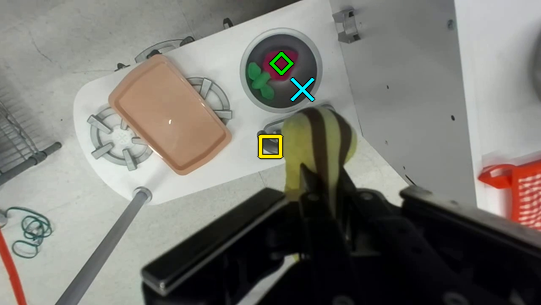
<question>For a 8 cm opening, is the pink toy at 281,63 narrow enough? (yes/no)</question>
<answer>Yes</answer>
